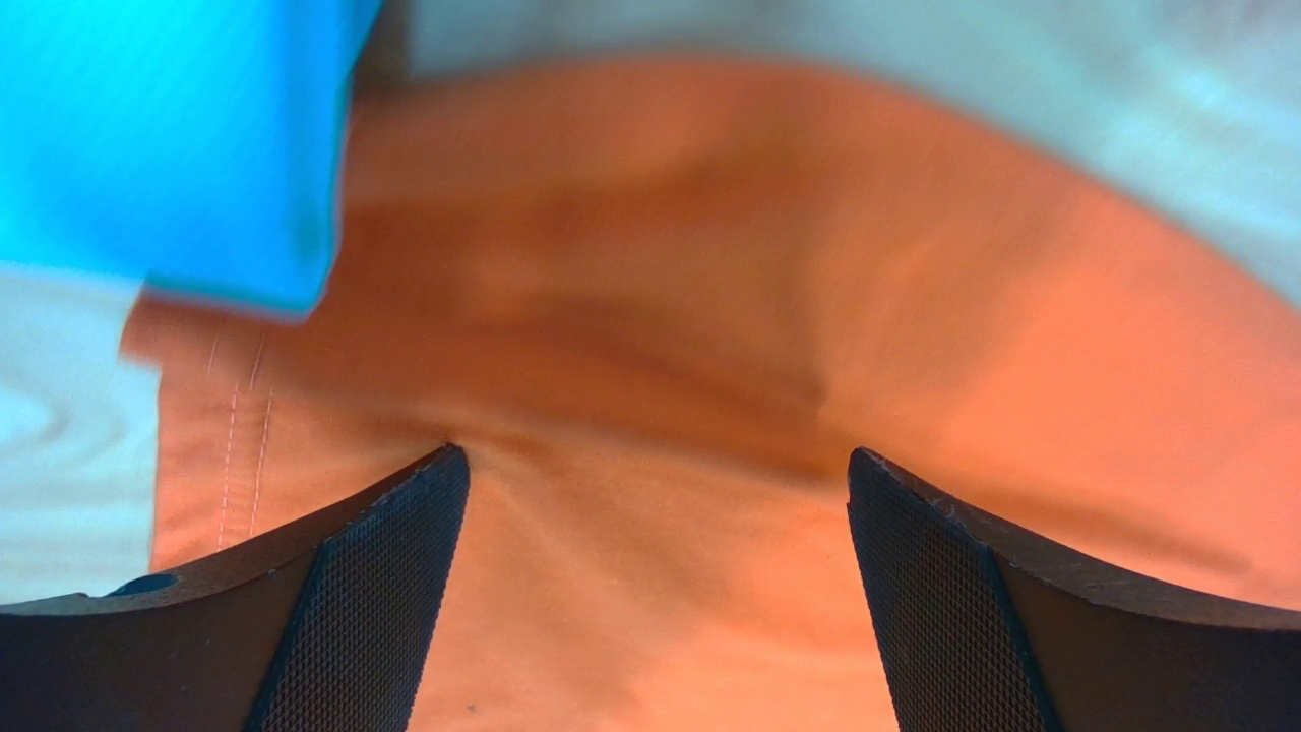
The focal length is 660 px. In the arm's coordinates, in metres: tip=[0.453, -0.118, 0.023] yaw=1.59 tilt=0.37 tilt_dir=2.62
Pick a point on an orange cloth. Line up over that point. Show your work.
Orange cloth: at (711, 267)
Spot straight below the gripper: (651, 438)
Error right in the image ≈ 0.014 m
Error up in the image ≈ 0.041 m
Image right, in the arm's axes = (cos(yaw), sin(yaw)) = (cos(1.59), sin(1.59)) = (-0.019, 1.000)
Image up, in the arm's axes = (-sin(yaw), cos(yaw)) = (-1.000, -0.019)
Move = error right * image right + error up * image up = 0.014 * (-0.019, 1.000) + 0.041 * (-1.000, -0.019) = (-0.041, 0.013) m
New position = tip + move = (0.453, -0.118) + (-0.041, 0.013) = (0.412, -0.105) m
Length of the move = sqrt((-0.041)^2 + 0.013^2) = 0.043 m
Lined up to begin with (within 0.02 m)? 0.043 >= 0.02, so no
